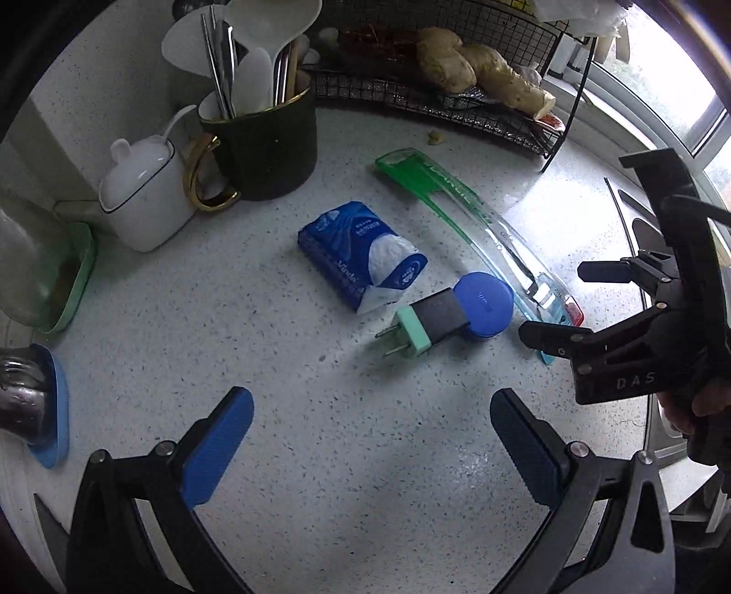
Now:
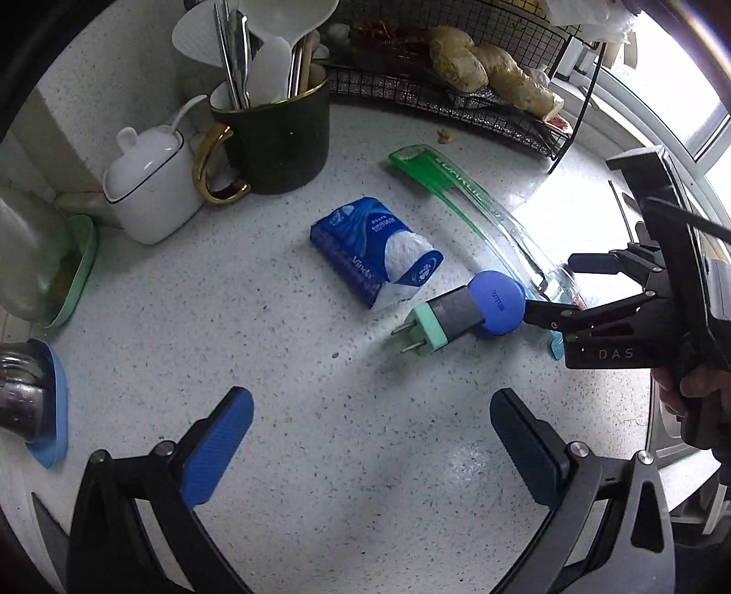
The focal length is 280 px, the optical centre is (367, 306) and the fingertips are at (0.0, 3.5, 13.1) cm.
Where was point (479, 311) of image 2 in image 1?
[465, 313]
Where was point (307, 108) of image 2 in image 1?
[293, 115]
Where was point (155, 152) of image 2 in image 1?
[147, 162]
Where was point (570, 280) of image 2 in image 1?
[562, 283]
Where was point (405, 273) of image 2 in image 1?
[387, 276]
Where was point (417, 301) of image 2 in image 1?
[403, 303]
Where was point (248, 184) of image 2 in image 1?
[238, 191]
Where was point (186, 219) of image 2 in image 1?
[179, 227]
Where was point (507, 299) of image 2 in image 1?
[494, 300]
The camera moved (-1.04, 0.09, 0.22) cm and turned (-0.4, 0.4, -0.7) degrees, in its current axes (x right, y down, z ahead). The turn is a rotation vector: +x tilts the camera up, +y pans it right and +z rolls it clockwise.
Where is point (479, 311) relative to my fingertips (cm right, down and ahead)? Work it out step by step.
Same point in image 1: (465, 313)
Lens distortion: too large to triangulate
Estimated depth ~ 16.2 cm
Right of the camera ~ 6.9 cm
Down from the camera ~ 0.3 cm
From the fingertips = (right, down, depth) - fingertips = (6.9, 0.3, 16.2) - (0.0, 3.5, 13.1) = (6.9, -3.2, 3.1) cm
Would the fingertips close on that exact spot? no
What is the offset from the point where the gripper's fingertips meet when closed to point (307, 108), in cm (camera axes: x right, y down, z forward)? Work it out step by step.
Same point in image 1: (293, 115)
Lens distortion: too large to triangulate
Estimated depth ~ 14.6 cm
Right of the camera ~ -4.0 cm
Down from the camera ~ -12.9 cm
From the fingertips = (right, down, depth) - fingertips = (-4.0, -12.9, 14.6) - (0.0, 3.5, 13.1) = (-4.0, -16.4, 1.5) cm
Would the fingertips close on that exact spot? no
